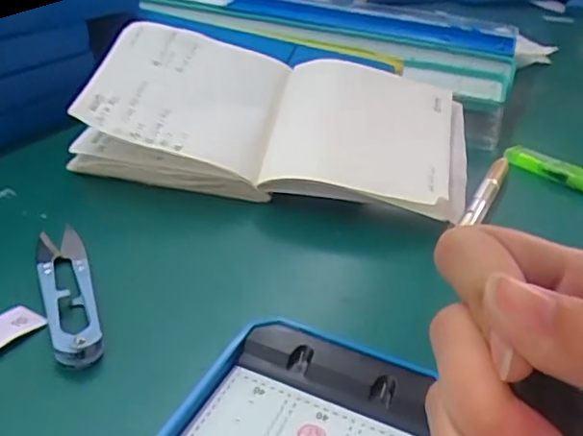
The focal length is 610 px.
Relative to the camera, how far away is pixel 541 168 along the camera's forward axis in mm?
433

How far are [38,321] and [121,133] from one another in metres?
0.14

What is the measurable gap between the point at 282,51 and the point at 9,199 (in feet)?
0.83

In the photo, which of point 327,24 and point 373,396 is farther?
point 327,24

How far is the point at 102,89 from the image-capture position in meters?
0.37

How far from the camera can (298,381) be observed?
9.30 inches

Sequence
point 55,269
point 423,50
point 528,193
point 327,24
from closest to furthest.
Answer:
point 55,269 → point 423,50 → point 327,24 → point 528,193

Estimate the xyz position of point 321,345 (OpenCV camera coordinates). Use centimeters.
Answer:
(1.2, 5.2, 24.8)

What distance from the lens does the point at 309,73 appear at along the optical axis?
1.480 ft

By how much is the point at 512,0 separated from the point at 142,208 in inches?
37.15

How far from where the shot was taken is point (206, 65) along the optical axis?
42.5cm

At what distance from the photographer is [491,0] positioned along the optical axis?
3.450 ft

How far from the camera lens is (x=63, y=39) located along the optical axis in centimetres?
45.7

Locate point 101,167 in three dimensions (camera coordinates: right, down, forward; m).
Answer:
(-0.118, -0.031, 0.377)

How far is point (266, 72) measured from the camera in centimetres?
45.3

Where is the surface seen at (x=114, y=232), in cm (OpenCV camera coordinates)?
(-10.6, 0.9, 36.3)

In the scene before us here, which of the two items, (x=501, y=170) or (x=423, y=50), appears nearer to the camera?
(x=501, y=170)

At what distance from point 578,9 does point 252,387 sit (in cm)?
105.3

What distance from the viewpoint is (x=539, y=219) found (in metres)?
0.82

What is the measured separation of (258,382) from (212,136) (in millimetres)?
204

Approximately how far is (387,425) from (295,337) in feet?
0.17

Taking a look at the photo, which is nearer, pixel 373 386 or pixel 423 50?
pixel 373 386

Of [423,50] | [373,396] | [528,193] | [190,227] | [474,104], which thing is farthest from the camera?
[528,193]
